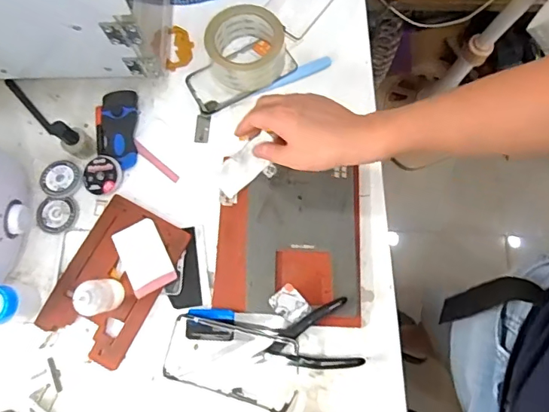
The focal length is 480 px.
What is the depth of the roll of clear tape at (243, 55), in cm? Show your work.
Edge pixels: (245, 4), (245, 93)
True size ≈ 11.5 cm
Size in pixels = 93 - 4 = 89 px
Distance = focal length · true size / size in pixels = 480 · 11.5 / 89 = 62.0 cm
